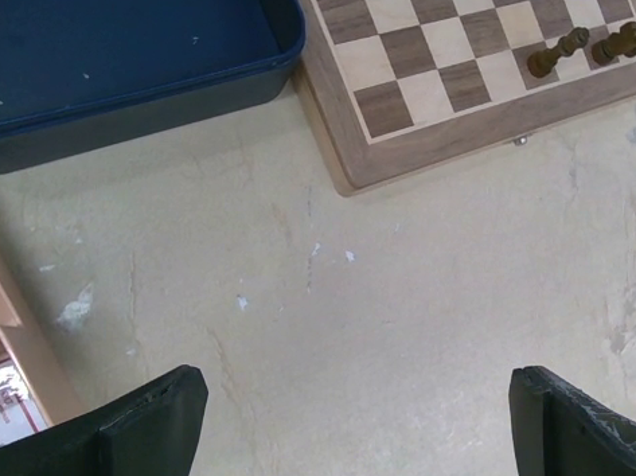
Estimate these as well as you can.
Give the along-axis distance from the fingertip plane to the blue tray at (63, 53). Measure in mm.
The forward distance from the fingertips along the tool axis to the blue tray at (63, 53) is 217 millimeters.
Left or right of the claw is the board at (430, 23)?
Relative to the gripper, the board at (430, 23) is on the right.
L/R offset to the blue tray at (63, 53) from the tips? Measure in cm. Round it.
The left/right displacement of the blue tray at (63, 53) relative to the tool tip is 17 centimeters to the left.
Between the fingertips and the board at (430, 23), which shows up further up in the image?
In the image, the board at (430, 23) appears further up.
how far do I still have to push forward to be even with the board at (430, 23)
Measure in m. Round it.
The axial distance from the jaws to the board at (430, 23) is 0.29 meters.
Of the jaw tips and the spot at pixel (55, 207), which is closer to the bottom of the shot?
The jaw tips are nearer the bottom of the shot than the spot at pixel (55, 207).
